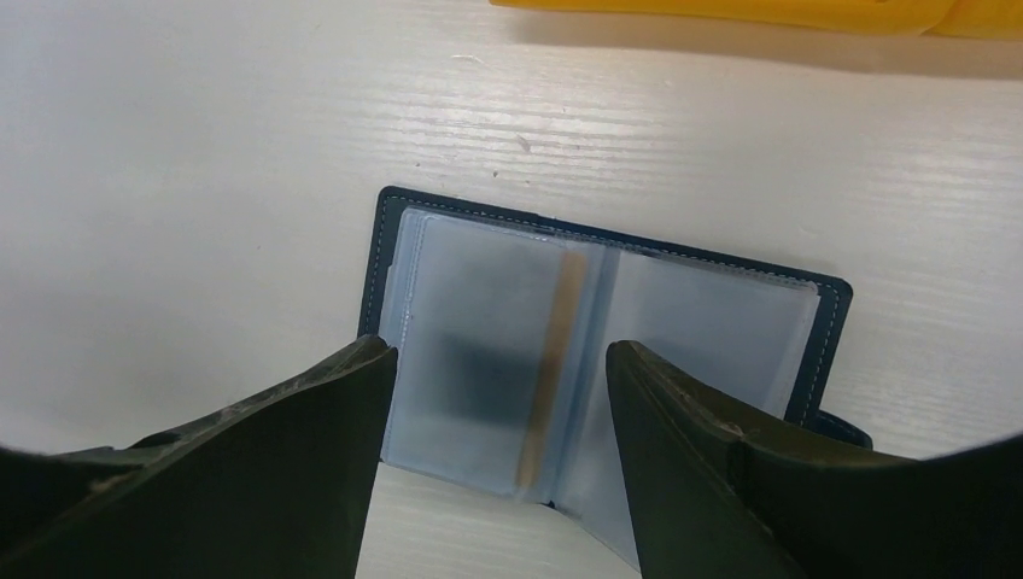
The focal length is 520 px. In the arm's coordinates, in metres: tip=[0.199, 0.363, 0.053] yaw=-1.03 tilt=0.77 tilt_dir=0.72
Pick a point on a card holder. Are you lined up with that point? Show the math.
Card holder: at (506, 290)
Going straight down, the gripper lands at: (516, 328)
Error right in the picture ≈ -0.004 m
Error up in the picture ≈ 0.013 m
Picture right, in the arm's axes = (cos(yaw), sin(yaw)) = (cos(-1.03), sin(-1.03)) = (0.515, -0.857)
Picture up, in the arm's axes = (-sin(yaw), cos(yaw)) = (0.857, 0.515)
Move = error right × picture right + error up × picture up = -0.004 × (0.515, -0.857) + 0.013 × (0.857, 0.515) = (0.009, 0.010) m
Goal = tip + move = (0.199, 0.363) + (0.009, 0.010) = (0.208, 0.373) m
Length of the move = √(0.009² + 0.010²) = 0.013 m
Lined up (within 0.02 m)? 0.013 < 0.02, so yes
